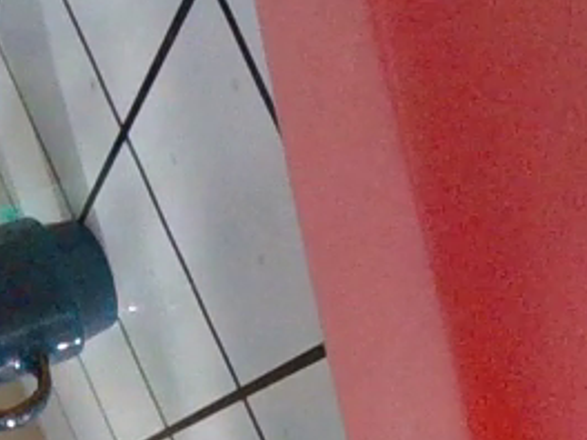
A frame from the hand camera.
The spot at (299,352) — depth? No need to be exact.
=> approximately 0.25 metres
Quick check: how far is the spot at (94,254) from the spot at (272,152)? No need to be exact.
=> approximately 0.17 metres
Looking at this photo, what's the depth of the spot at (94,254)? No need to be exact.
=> approximately 0.38 metres
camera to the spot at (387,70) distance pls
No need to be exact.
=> approximately 0.17 metres
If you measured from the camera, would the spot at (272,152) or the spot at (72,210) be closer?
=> the spot at (272,152)
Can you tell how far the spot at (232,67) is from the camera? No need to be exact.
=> approximately 0.23 metres
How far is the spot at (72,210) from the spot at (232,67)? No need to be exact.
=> approximately 0.19 metres
